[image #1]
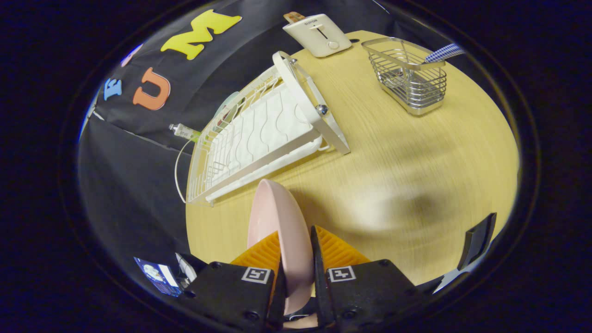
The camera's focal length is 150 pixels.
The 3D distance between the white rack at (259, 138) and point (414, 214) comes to 33.5 cm.
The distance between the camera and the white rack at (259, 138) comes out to 32.7 cm.
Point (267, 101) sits 36.2 cm from the camera.
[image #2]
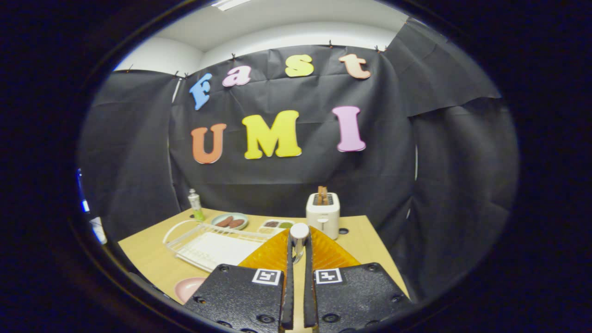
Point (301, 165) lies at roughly 81.9 cm from the camera.
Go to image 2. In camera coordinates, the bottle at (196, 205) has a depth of 61.6 cm.
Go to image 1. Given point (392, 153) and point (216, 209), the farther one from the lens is point (216, 209).
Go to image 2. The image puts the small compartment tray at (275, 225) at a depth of 65.8 cm.
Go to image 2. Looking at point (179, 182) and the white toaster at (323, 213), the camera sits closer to the white toaster at (323, 213).
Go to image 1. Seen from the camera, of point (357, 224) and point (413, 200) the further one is point (357, 224).
